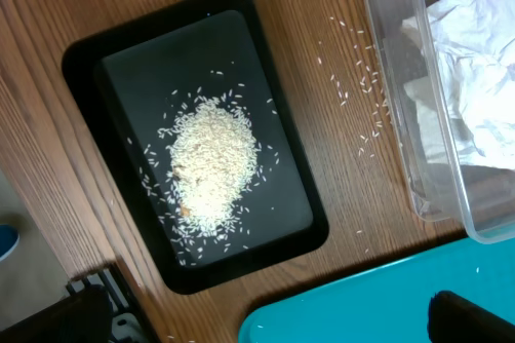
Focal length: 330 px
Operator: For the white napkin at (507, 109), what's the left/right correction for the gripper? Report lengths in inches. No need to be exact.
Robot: right 9 inches
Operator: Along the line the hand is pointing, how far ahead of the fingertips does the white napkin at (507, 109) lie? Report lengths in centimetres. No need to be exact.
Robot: 26 centimetres
